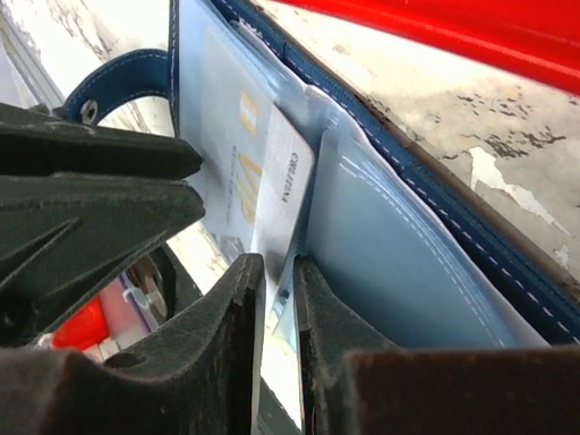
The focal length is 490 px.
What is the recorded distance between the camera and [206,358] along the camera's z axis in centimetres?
7.3

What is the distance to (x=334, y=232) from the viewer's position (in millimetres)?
121

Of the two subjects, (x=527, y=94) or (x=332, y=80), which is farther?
(x=332, y=80)

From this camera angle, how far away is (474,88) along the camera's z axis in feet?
0.270

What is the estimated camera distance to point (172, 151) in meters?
0.164

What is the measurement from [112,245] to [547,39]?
128 millimetres

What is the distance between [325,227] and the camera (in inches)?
4.84

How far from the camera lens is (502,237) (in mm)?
89

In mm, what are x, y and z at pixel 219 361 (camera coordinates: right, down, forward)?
(-10, 21, 74)

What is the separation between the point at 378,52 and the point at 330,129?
0.80 inches

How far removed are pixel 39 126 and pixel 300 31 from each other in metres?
0.090

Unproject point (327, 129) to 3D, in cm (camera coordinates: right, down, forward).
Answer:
(0.9, -2.0, 11.0)

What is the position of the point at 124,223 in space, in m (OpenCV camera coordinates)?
(-0.049, 0.002, 0.146)

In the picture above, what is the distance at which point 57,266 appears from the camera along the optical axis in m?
0.152

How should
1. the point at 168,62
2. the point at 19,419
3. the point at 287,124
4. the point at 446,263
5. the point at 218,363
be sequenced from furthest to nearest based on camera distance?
the point at 168,62 → the point at 287,124 → the point at 446,263 → the point at 218,363 → the point at 19,419

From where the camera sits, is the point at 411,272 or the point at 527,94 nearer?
the point at 527,94

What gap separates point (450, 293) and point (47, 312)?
0.418 feet

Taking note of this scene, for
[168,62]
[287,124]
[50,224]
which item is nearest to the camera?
[287,124]

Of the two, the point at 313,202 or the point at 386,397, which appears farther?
the point at 313,202

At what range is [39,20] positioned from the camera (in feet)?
1.136

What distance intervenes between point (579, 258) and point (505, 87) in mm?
30

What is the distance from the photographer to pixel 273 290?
0.154 metres

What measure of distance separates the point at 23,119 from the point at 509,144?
14.0 cm
